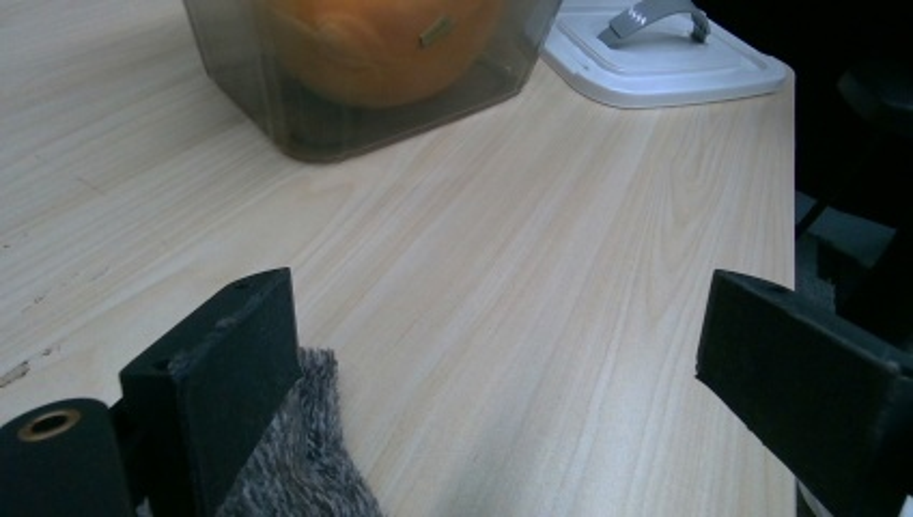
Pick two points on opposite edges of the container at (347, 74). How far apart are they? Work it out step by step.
True size: about 20.2 cm
Opposite edges: (214, 80), (526, 80)
Apparent size = 526 - 214 = 312 px
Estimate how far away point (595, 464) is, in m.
0.173
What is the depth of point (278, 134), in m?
0.244
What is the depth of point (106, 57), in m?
0.287
